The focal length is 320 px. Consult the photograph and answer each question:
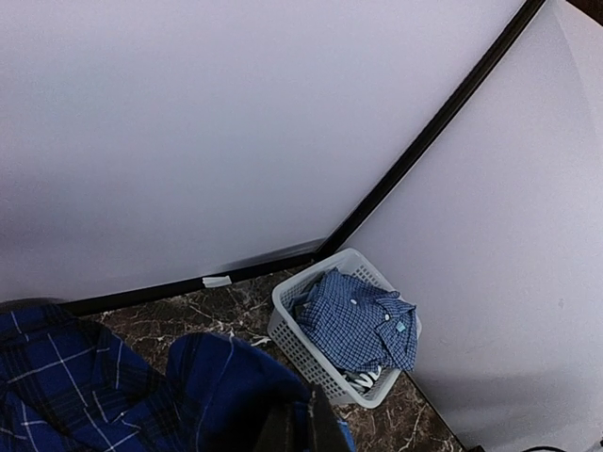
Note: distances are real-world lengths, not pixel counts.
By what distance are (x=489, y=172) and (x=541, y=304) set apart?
0.329 metres

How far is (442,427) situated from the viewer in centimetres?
63.1

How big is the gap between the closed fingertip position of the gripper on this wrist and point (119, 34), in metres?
0.282

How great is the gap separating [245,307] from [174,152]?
13.88 inches

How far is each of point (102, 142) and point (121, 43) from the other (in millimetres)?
104

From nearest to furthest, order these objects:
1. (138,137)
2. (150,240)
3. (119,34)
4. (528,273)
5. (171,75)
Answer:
(119,34)
(171,75)
(138,137)
(150,240)
(528,273)

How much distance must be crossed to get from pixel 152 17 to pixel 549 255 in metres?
0.800

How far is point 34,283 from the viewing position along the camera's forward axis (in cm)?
33.6

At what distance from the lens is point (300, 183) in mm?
575

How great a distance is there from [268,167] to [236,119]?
0.412 ft

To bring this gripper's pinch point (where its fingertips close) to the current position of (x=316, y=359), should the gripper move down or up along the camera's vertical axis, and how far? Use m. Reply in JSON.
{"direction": "down", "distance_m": 0.149}

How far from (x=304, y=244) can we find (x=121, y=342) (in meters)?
0.525

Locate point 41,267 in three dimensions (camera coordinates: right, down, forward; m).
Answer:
(-0.326, 0.053, 0.329)

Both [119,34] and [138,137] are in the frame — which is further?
[138,137]

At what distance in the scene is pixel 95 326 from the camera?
38.1 centimetres

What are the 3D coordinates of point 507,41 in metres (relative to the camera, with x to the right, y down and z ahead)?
(0.493, -0.426, 0.544)

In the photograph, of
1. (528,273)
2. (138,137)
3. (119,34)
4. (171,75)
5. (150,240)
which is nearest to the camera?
(119,34)

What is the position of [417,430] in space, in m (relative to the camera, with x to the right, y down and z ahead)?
(0.278, 0.454, 0.585)

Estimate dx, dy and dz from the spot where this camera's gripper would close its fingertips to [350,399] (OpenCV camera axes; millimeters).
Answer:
(90, 227, 377)

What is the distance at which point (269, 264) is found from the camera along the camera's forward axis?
76.1 cm

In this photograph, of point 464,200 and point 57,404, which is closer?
point 57,404

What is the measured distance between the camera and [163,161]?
1.142 ft

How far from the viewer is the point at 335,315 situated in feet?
1.709

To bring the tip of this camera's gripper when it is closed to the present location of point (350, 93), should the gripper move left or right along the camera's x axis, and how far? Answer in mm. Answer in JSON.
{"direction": "right", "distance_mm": 85}

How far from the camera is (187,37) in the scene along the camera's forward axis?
0.248 m

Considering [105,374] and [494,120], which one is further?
[494,120]

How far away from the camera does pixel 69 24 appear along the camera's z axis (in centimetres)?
17.1
